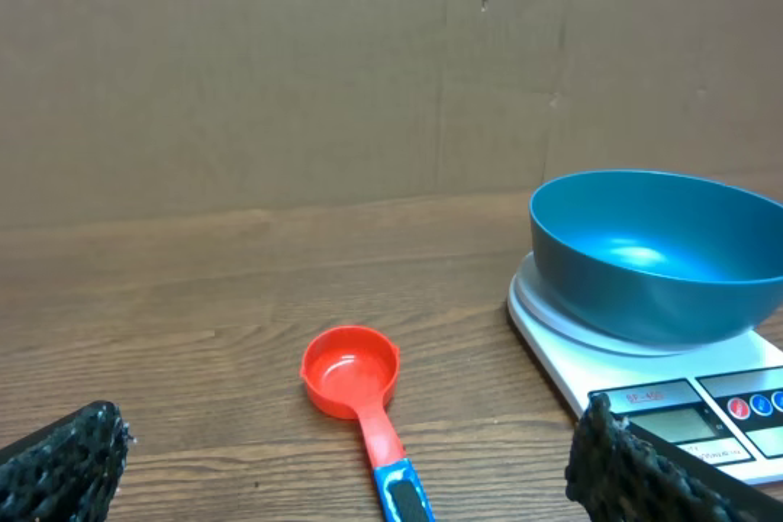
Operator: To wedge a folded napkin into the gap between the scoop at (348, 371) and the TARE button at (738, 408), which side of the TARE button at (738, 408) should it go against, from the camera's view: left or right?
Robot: left
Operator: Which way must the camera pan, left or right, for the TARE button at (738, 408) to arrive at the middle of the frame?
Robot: right
